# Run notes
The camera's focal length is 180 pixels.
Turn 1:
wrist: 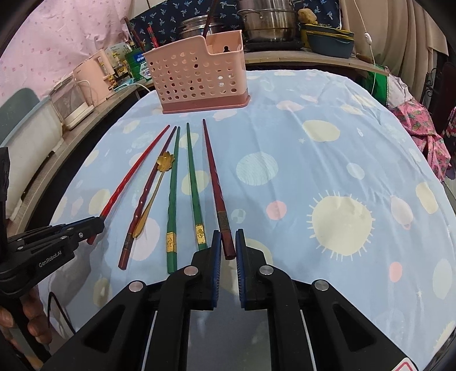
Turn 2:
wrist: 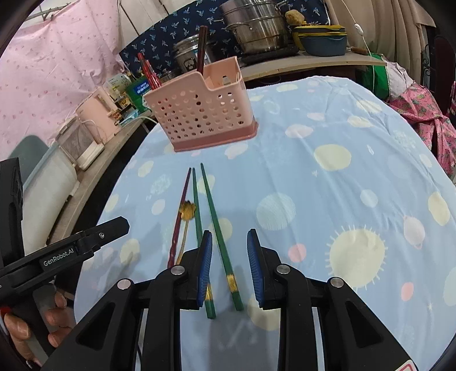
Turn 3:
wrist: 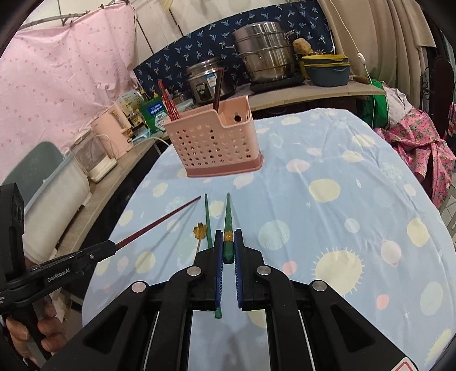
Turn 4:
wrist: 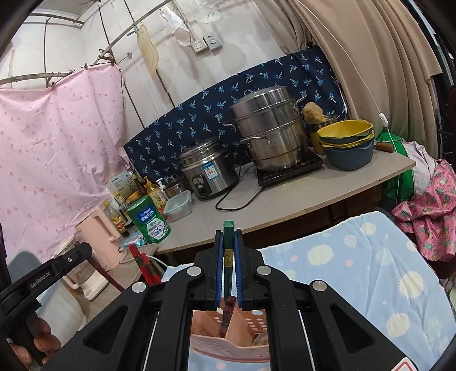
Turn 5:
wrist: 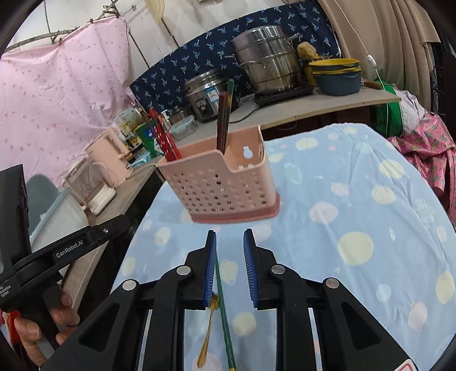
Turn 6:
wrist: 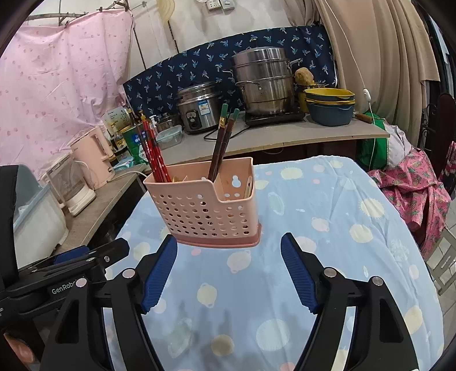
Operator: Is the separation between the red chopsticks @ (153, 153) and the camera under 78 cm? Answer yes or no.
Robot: Yes.
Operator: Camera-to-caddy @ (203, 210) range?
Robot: 27.8 cm.
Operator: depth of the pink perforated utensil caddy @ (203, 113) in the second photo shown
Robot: 29.0 cm.
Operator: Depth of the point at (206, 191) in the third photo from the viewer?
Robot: 36.4 cm.
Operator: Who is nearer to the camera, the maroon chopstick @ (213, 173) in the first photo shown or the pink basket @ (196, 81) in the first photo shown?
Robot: The maroon chopstick.
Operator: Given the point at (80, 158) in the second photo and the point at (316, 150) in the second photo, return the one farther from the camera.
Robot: The point at (80, 158) in the second photo.
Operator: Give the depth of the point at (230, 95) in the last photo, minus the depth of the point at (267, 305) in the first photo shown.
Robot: 98.7 cm.
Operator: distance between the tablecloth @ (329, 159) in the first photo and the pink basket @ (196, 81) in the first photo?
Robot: 24.9 cm.
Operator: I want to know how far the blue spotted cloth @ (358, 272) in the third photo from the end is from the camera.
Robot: 25.4 cm.
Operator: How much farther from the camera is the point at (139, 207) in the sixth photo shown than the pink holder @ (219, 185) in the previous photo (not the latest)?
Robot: 20.7 cm.
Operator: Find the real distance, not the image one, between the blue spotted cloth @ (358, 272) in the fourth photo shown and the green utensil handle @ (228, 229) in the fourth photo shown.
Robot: 32.8 cm.
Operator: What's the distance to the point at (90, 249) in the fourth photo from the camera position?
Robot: 15.3 cm.
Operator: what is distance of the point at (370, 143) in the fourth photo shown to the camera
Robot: 46.5 cm.
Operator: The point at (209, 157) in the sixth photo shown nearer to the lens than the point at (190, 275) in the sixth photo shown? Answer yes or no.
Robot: No.
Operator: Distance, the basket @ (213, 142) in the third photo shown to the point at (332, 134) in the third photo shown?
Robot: 28.9 cm.
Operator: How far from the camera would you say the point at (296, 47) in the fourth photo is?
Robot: 76.8 cm.
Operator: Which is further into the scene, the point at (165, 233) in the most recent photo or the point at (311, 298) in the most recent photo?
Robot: The point at (165, 233) in the most recent photo.
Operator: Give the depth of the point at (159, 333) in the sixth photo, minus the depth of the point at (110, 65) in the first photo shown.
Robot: -32.9 cm.
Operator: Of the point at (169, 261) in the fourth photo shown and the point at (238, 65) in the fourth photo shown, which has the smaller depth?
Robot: The point at (169, 261) in the fourth photo shown.
